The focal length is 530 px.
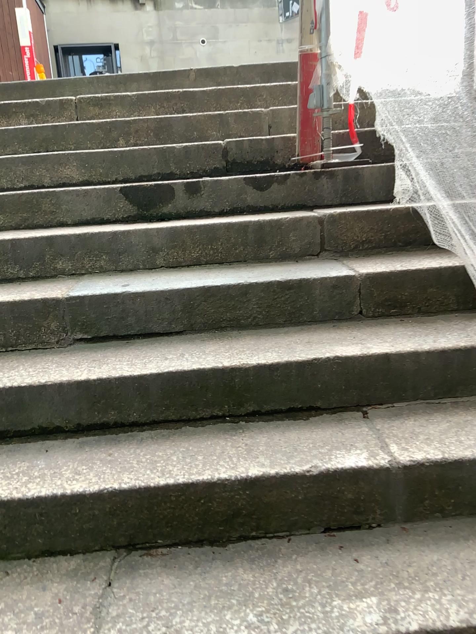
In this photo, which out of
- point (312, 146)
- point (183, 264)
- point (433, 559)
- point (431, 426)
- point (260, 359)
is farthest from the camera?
point (312, 146)

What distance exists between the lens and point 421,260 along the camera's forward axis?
198cm

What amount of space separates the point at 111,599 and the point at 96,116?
268cm

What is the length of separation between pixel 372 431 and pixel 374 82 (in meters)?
1.34

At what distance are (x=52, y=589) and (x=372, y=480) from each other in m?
0.78

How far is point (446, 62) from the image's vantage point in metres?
1.59

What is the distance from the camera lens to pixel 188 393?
1.57 meters

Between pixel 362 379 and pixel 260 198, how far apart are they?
1148 mm

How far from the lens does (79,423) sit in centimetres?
158

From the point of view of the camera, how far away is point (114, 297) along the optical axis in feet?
5.99

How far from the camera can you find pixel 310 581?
3.74ft

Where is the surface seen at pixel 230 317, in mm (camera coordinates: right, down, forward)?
(-22, 25, 1847)

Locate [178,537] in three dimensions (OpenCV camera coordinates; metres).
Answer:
(-0.15, 0.57, 1.31)

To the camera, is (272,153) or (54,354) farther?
(272,153)

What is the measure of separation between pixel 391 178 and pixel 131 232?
1.22 meters

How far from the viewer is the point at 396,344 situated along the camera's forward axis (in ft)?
5.26

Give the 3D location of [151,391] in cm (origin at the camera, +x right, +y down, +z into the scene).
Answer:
(-25, 24, 156)

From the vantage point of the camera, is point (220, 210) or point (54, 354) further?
point (220, 210)

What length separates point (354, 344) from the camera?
5.31ft

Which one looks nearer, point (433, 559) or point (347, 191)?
point (433, 559)

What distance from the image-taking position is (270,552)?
1.25m

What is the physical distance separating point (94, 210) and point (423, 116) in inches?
56.4

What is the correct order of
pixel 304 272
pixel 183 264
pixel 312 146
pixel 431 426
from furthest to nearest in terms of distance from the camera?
pixel 312 146 > pixel 183 264 > pixel 304 272 > pixel 431 426
